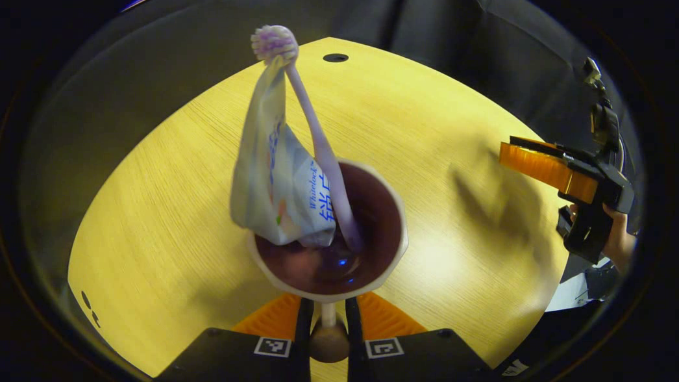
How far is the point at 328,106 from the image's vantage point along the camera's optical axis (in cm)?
27.5

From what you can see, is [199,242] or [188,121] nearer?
[199,242]

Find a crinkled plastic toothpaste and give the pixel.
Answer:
(277, 177)

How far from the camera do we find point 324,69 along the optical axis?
319 millimetres

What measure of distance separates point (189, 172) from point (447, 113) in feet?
1.26

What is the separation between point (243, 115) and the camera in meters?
0.27

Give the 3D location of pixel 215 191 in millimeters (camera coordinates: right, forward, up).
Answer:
(-148, 217, -1)

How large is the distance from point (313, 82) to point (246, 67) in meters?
0.16

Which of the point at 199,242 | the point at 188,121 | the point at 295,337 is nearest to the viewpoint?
the point at 295,337

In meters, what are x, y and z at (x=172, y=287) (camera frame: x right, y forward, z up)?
(-0.198, 0.162, -0.130)

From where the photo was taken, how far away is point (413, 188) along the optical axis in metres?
0.22

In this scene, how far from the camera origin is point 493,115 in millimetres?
277

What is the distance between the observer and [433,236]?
19.5 cm

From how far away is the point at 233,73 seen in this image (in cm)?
29.7

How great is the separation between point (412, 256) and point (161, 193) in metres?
0.32

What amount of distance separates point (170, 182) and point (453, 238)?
36.1cm

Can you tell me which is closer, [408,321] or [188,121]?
[408,321]

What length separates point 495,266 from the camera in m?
0.18
